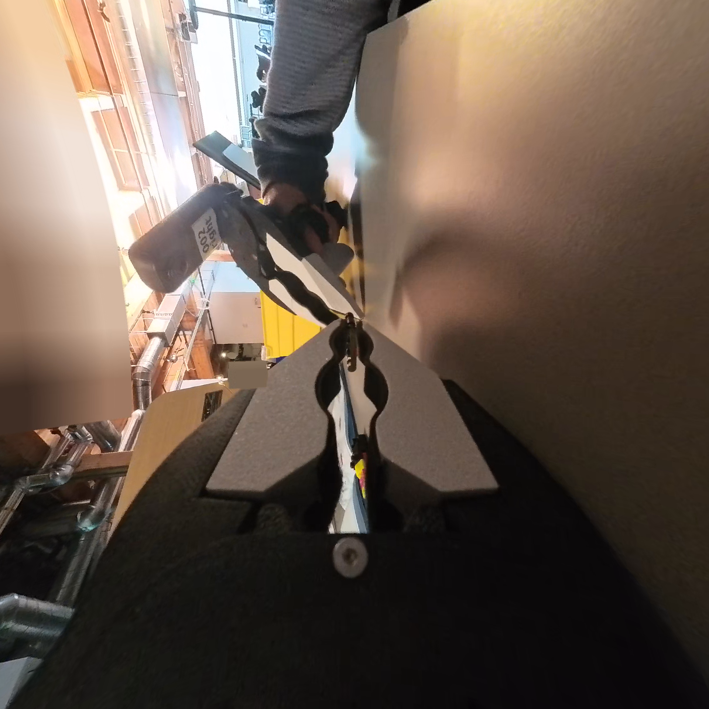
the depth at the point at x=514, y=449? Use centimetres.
7.4 cm
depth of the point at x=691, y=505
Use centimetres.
4.8 cm
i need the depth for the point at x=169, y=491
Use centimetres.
6.4 cm
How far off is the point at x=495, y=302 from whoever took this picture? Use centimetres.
9.2 cm
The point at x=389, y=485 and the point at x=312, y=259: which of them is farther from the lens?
the point at x=312, y=259
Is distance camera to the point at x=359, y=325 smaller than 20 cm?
yes
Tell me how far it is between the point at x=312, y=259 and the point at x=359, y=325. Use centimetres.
12.5 cm
